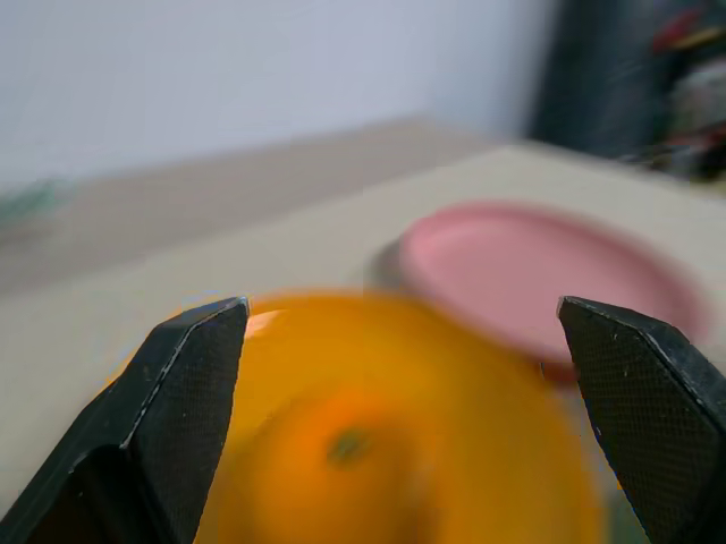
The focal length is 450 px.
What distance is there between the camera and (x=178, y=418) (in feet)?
0.218

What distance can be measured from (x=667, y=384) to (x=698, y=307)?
254 mm

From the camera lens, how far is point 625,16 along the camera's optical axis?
2.782ft

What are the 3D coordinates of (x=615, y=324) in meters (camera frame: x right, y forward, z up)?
(0.044, 0.078, -0.009)

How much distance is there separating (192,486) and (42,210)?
395 mm

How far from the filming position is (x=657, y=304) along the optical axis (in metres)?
0.291

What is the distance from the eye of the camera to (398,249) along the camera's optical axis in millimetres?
345

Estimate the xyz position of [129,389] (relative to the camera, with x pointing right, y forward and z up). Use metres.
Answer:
(-0.033, 0.063, -0.016)

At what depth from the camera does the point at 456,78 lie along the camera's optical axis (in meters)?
0.834

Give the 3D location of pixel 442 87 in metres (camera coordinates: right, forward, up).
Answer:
(0.145, 0.820, 0.346)

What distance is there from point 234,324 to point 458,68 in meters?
0.861

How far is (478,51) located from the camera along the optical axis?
0.849m

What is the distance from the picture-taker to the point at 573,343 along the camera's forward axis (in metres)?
0.094

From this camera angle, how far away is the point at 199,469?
0.072m

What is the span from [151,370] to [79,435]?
1.2 cm

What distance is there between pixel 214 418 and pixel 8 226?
0.357 meters

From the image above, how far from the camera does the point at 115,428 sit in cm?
5.7
